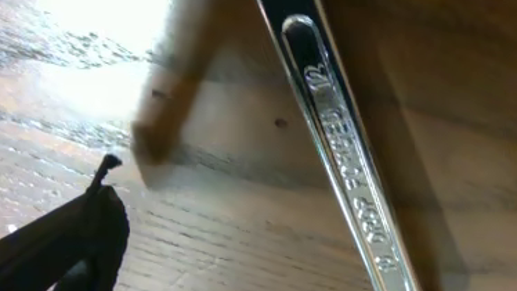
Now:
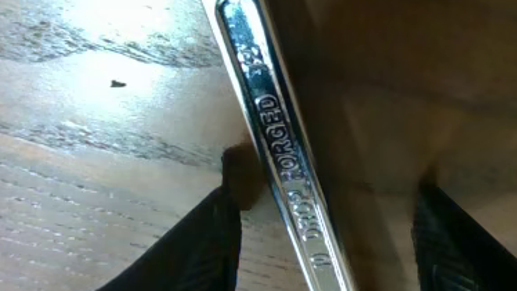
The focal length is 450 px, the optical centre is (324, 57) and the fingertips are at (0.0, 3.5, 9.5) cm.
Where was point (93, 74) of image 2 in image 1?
[135, 83]
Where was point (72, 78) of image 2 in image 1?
[115, 85]
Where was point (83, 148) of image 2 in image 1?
[120, 150]
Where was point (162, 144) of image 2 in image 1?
[197, 152]
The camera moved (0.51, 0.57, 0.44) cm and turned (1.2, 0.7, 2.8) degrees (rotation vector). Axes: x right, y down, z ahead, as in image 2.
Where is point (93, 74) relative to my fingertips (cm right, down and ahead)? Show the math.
Same point in image 1: (135, 83)
Lens distortion: small
Corrected for the turn = (135, 83) rotated by (-1.2, -0.7, -2.8) degrees = (130, 102)
Disparity in x = 130 - 93 = 37 px
Pixels from centre = 130 - 324 = -194 px
Depth = (focal length * move right - pixels from centre * move ahead) / disparity = (450 * 0.51 - (-194) * 0.44) / 37 = (229.5 - (-85.36)) / 37 = 314.86 / 37 = 8.5 cm
Right of the camera = (x - centre x) * depth / focal length = (93 - 324) * 8.5 / 450 = -4.4 cm
Down from the camera = (y - centre y) * depth / focal length = (74 - 57) * 8.5 / 450 = 0.3 cm
Offset = (right, down, depth) - fingertips = (-4.4, 0.3, 8.5) - (0.0, 3.5, 9.5) = (-4.4, -3.2, -1.0) cm
If I closed now, would that point be between the fingertips? no
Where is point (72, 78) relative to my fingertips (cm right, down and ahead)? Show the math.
Same point in image 1: (115, 85)
Lens distortion: small
Corrected for the turn = (115, 85) rotated by (-1.2, -0.7, -2.8) degrees = (110, 105)
Disparity in x = 110 - 72 = 38 px
Pixels from centre = 110 - 324 = -214 px
Depth = (focal length * move right - pixels from centre * move ahead) / disparity = (450 * 0.51 - (-214) * 0.44) / 38 = (229.5 - (-94.16)) / 38 = 323.66 / 38 = 8.5 cm
Right of the camera = (x - centre x) * depth / focal length = (72 - 324) * 8.5 / 450 = -4.8 cm
Down from the camera = (y - centre y) * depth / focal length = (78 - 57) * 8.5 / 450 = 0.4 cm
Offset = (right, down, depth) - fingertips = (-4.8, 0.4, 8.5) - (0.0, 3.5, 9.5) = (-4.8, -3.1, -1.0) cm
If I closed now, would that point be between the fingertips? no
